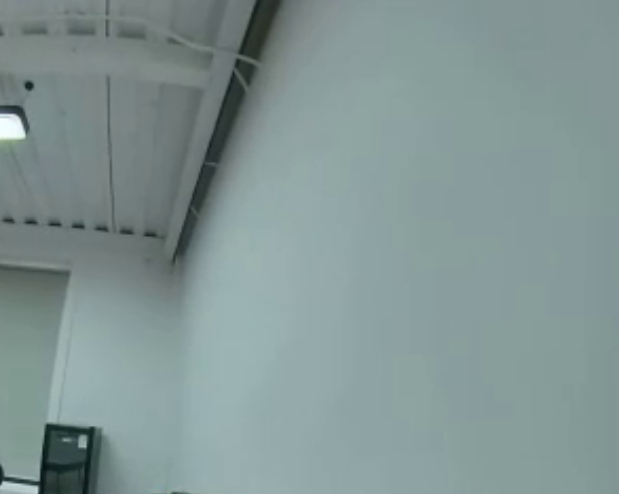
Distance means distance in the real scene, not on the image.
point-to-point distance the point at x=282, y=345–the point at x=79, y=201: 2.4 m.
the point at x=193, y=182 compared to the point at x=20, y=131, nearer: The point at x=20, y=131.
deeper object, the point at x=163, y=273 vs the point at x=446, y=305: The point at x=163, y=273.
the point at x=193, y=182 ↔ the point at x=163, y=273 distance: 1.2 m.
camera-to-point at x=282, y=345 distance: 0.9 m.
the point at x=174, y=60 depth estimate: 1.4 m.
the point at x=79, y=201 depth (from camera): 2.2 m.
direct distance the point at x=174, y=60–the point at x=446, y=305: 1.5 m.
